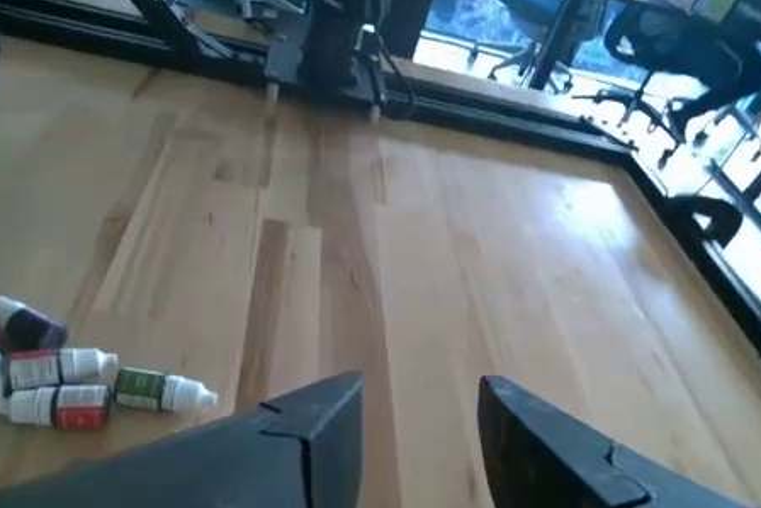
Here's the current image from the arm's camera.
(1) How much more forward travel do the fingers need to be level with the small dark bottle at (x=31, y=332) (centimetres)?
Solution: 15.7
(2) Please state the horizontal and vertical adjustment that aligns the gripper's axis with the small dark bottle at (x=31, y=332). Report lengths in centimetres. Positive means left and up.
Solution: (18.5, -5.5)
